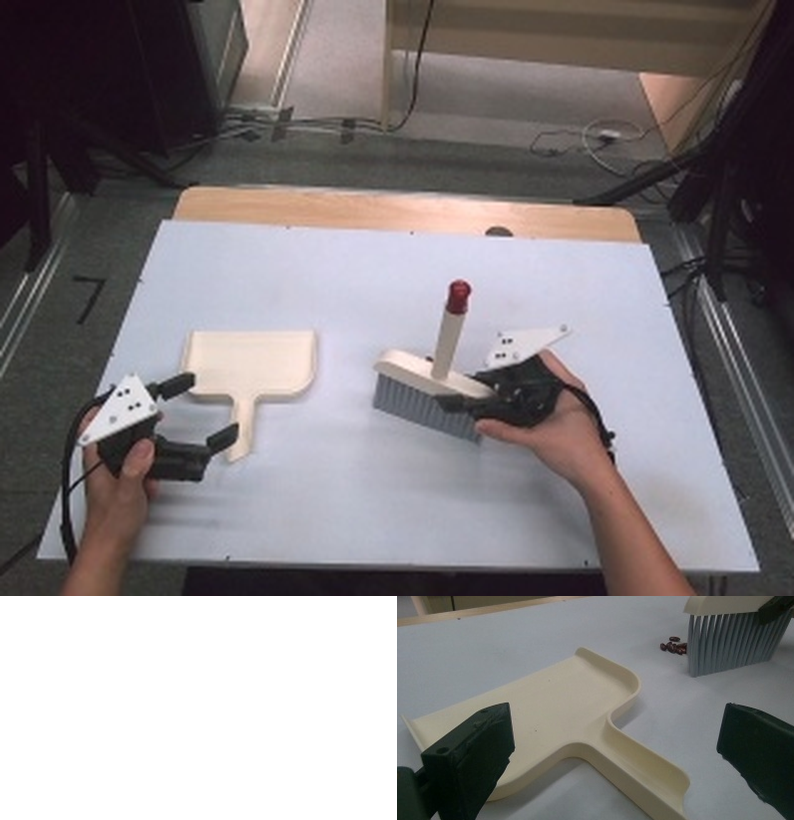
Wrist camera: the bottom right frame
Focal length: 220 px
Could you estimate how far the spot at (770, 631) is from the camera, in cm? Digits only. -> 26.6
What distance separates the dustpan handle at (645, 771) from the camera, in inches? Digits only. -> 5.8
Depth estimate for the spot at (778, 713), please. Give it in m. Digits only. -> 0.213
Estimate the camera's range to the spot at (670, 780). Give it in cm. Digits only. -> 13.6
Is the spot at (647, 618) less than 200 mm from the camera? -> no
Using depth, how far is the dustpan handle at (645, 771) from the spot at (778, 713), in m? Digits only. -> 0.165
